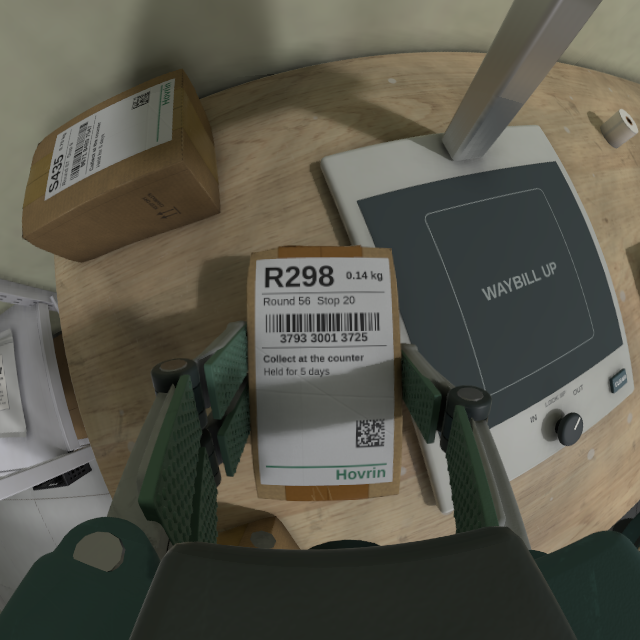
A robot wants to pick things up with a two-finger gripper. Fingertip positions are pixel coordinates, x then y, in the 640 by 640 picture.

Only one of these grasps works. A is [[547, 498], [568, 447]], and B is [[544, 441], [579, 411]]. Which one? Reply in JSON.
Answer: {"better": "B", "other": "misses"}

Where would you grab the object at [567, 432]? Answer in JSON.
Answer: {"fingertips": [[553, 453], [570, 399]]}

